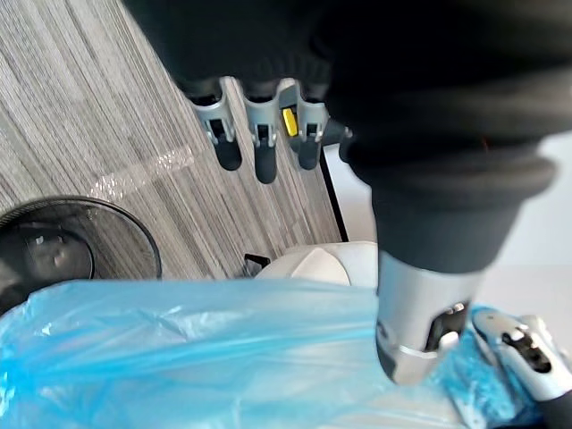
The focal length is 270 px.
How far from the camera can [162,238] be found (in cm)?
72.3

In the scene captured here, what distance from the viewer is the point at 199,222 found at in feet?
2.742

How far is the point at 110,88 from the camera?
63.3cm

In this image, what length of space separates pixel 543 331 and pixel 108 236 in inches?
28.06

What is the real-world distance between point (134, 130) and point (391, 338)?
0.793m

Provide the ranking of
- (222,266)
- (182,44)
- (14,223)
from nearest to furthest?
(182,44) → (14,223) → (222,266)

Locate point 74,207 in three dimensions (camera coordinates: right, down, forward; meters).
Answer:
(-0.435, -0.030, 0.526)

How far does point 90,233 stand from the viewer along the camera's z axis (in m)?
0.560

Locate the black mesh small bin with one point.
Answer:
(135, 233)

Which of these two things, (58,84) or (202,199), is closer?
(58,84)

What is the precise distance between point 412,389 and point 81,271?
1.973ft

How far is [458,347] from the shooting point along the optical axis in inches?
5.80

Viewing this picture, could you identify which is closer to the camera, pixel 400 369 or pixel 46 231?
pixel 400 369

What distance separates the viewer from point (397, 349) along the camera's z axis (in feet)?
0.216

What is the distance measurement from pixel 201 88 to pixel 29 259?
0.565m

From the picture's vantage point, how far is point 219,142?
15.2 cm

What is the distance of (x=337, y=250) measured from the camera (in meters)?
0.845

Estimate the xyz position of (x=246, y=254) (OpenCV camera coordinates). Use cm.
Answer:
(-19.0, 11.9, 101.6)
